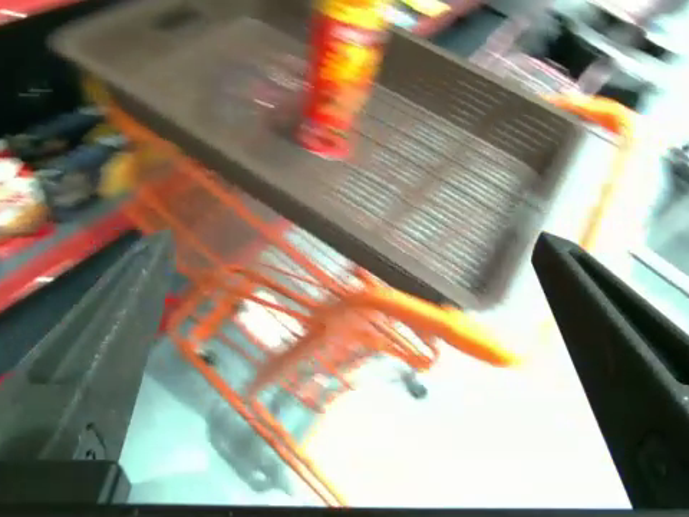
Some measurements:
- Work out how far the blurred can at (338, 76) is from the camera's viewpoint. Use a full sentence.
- Looking through the camera, the blurred can at (338, 76) is about 47.4 cm away.
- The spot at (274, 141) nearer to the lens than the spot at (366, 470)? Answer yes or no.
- Yes.
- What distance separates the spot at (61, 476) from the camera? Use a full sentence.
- The z-distance from the camera to the spot at (61, 476) is 6.0 cm.
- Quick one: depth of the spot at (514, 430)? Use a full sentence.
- As far as I can tell, the spot at (514, 430) is 125.2 cm from the camera.
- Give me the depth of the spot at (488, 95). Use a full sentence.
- The spot at (488, 95) lies at roughly 60.7 cm from the camera.
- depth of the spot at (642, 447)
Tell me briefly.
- The spot at (642, 447) is at a depth of 8.4 cm.
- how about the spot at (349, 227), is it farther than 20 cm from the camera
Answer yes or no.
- Yes.
